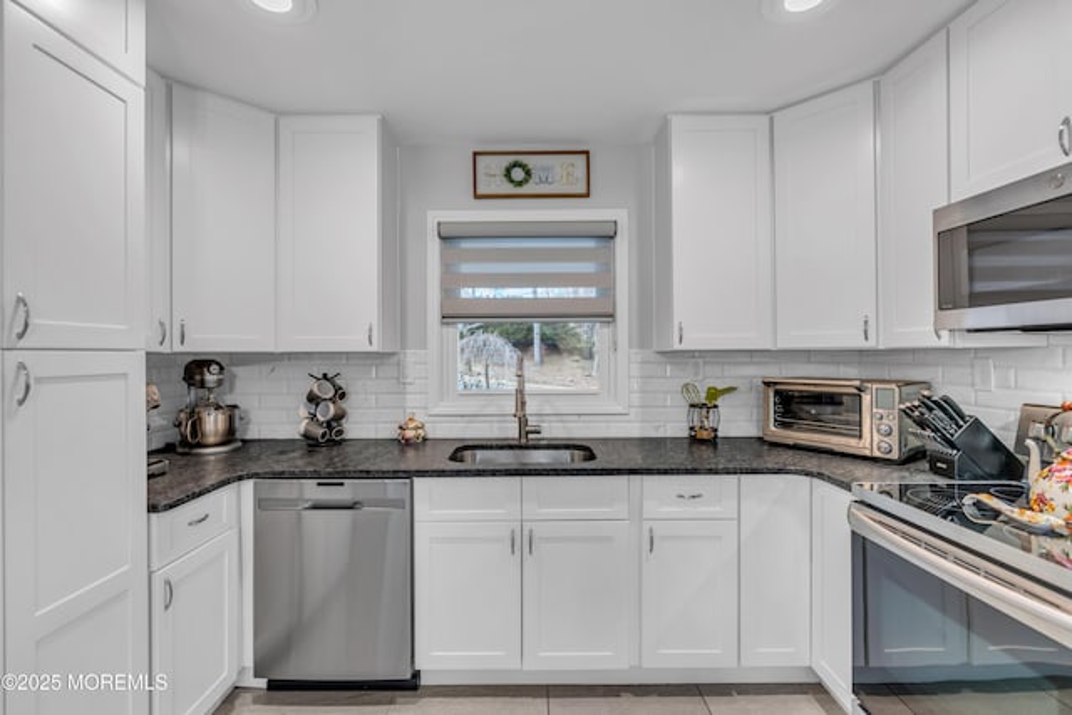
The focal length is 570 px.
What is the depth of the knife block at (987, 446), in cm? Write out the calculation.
Endpoints: (957, 465), (1024, 465)
Physical size ~ 20.6 cm
Size in the image = 1024 - 957 = 67 px
Depth = focal length * physical size / size in the image = 570 * 20.6 / 67 = 175.3 cm
